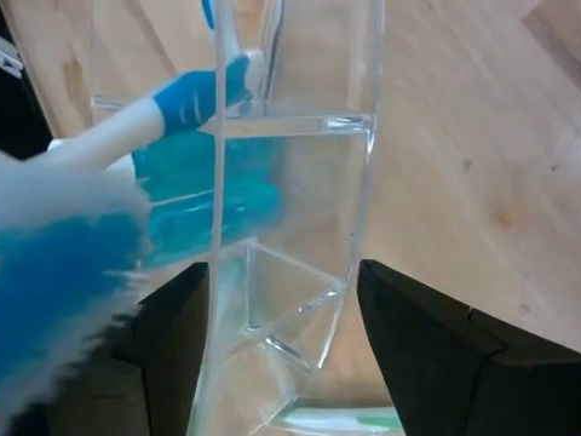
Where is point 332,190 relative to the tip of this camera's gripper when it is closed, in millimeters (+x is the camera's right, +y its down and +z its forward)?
(17, -29, 59)

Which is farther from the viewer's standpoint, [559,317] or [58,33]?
[58,33]

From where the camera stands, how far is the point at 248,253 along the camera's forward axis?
199mm

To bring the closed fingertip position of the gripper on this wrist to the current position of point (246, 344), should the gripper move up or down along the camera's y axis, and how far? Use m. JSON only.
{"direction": "down", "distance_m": 0.053}

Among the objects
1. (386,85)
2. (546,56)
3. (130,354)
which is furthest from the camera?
(386,85)

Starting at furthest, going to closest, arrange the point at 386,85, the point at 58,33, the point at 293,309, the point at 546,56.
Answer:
the point at 58,33
the point at 293,309
the point at 386,85
the point at 546,56

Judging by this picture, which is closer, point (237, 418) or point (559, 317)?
point (559, 317)

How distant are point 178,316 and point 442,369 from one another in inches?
2.00

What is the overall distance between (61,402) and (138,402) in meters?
0.022

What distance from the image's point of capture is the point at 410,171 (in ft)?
0.480

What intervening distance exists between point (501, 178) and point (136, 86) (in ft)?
0.720

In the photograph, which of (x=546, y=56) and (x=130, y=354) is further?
(x=546, y=56)

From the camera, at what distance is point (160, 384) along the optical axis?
6.7 centimetres

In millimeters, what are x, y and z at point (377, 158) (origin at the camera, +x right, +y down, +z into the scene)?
(32, -23, 153)

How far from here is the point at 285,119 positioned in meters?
0.176

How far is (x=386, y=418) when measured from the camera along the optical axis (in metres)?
0.168

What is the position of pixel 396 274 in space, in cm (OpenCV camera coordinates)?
(2.6, 1.4, 9.9)

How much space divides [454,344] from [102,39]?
29.4 cm

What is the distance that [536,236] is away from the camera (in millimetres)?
126

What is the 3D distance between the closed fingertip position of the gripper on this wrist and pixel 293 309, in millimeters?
90

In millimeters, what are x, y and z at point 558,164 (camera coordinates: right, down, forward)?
(76, -15, 119)

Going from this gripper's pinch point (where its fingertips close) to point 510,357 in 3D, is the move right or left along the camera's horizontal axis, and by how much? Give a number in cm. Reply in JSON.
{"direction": "right", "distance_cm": 3.3}

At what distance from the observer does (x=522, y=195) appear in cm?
12.6

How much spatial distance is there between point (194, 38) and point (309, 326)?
0.160m

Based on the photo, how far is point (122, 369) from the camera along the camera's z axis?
0.055 m

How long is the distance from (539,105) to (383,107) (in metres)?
0.048

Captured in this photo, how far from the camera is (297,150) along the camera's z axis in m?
0.176
